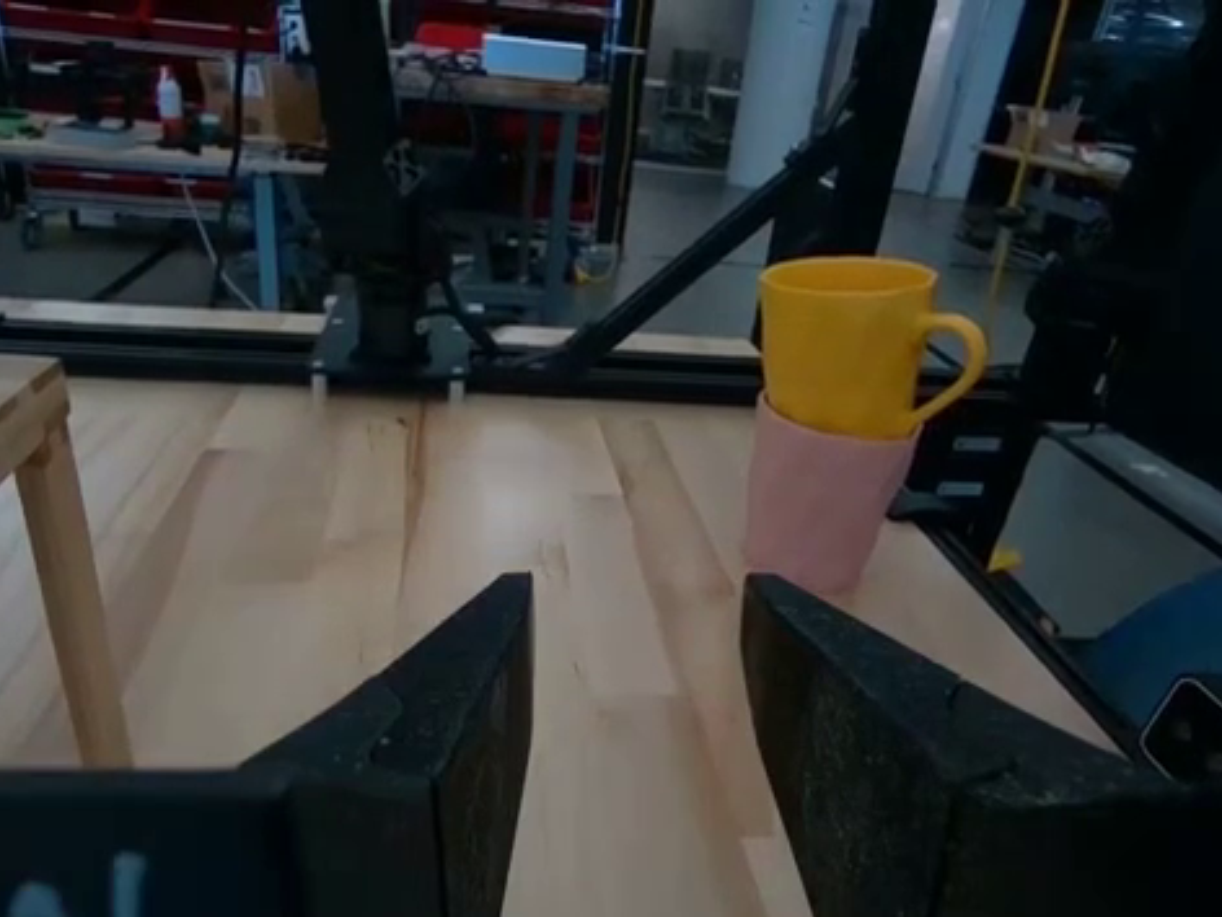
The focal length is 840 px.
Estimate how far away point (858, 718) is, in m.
0.074
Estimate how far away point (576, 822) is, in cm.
32.2
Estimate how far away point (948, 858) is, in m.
0.061
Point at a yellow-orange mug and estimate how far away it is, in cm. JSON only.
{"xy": [850, 343], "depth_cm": 41.5}
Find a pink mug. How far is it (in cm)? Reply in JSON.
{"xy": [822, 501], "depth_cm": 45.2}
